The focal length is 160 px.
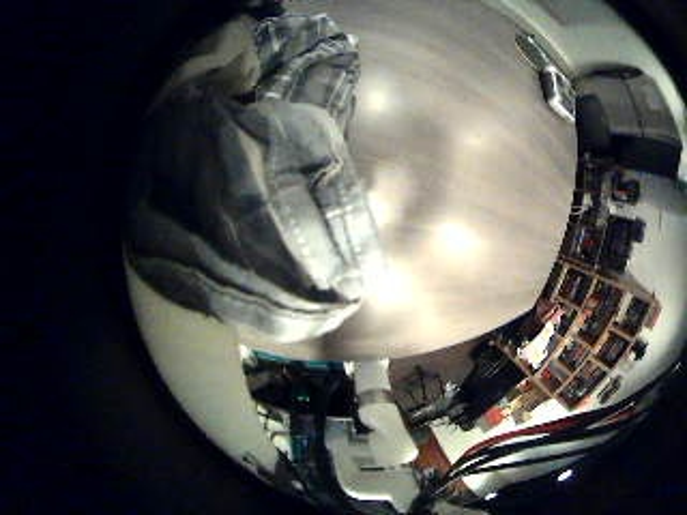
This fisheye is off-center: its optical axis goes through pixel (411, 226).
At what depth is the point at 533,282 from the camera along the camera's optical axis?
16.68 inches

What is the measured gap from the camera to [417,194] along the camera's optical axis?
24.7 cm

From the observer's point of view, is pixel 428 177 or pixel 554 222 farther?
pixel 554 222

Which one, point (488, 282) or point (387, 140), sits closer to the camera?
point (387, 140)

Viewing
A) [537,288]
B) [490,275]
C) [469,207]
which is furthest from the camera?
[537,288]

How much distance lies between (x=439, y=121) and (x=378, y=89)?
0.108 meters

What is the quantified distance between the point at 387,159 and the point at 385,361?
0.527m

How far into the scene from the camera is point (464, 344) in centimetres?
162.9

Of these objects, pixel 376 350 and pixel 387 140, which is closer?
pixel 387 140

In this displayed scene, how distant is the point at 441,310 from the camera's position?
31.5 cm

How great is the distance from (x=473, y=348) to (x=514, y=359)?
0.611 metres

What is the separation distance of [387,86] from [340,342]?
461 millimetres

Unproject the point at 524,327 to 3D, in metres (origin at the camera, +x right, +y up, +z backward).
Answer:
(1.017, -0.906, -1.108)

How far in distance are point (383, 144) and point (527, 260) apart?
17.64 inches

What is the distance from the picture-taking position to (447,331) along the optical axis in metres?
0.339

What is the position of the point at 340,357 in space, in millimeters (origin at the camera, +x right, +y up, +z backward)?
(-154, -281, -267)

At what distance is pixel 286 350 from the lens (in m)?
0.226

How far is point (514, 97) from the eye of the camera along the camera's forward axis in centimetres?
26.8

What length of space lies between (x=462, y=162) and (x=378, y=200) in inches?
6.18

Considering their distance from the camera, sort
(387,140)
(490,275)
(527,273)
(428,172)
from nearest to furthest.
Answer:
(387,140)
(428,172)
(490,275)
(527,273)

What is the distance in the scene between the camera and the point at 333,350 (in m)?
0.259

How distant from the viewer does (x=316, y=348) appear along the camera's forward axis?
24.7cm

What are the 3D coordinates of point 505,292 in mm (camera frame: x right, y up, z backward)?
(252, -178, -378)
